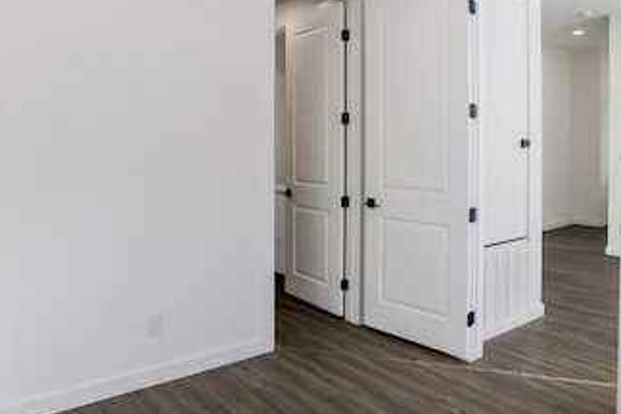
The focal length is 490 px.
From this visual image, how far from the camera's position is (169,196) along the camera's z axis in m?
2.82

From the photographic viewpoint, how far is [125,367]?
2.74 meters

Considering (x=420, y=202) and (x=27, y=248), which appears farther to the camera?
(x=420, y=202)

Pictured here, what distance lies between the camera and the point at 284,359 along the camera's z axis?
3.19 meters

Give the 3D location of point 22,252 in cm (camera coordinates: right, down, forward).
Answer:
(-140, 21, 237)

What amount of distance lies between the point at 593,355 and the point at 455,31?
7.30 ft

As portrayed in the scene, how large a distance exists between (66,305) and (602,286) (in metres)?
4.64

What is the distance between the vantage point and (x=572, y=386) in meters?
2.89

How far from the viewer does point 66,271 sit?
8.21 feet

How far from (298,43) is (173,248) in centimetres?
214

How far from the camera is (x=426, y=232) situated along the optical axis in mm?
3280

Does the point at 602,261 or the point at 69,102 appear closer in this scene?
the point at 69,102

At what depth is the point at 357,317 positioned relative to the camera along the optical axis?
150 inches

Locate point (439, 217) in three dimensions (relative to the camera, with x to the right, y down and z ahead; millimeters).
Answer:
(817, 50, 3184)

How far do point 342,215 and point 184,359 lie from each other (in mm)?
1538

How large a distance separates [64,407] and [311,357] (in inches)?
55.7

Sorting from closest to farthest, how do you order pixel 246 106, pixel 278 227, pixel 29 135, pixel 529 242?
1. pixel 29 135
2. pixel 246 106
3. pixel 529 242
4. pixel 278 227

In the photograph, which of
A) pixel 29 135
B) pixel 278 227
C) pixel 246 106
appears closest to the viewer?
pixel 29 135

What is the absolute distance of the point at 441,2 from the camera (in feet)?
9.92

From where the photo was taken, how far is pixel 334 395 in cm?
276

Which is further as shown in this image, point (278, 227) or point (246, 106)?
point (278, 227)

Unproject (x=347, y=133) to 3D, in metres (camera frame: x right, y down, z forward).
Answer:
(0.28, -0.58, 3.71)

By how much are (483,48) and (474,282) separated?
1552mm
